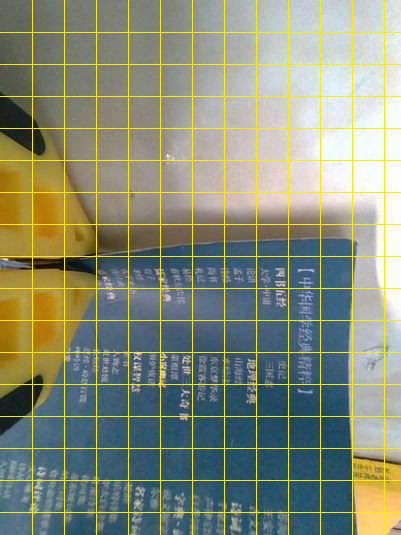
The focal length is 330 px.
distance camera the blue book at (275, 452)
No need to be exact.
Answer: 9 centimeters.
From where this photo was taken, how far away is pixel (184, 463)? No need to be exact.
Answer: 9 centimeters.
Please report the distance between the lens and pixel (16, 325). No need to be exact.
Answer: 6 centimeters.
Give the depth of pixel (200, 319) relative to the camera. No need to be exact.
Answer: 9 centimeters.
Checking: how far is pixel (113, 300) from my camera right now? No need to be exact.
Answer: 10 centimeters.
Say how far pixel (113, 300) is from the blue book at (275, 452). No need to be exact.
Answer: 6 centimeters.
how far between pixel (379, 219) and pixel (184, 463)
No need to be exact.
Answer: 8 centimeters.
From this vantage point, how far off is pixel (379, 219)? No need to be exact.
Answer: 7 centimeters.
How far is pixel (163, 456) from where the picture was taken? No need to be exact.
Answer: 9 centimeters.
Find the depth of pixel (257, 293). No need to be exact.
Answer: 8 centimeters.
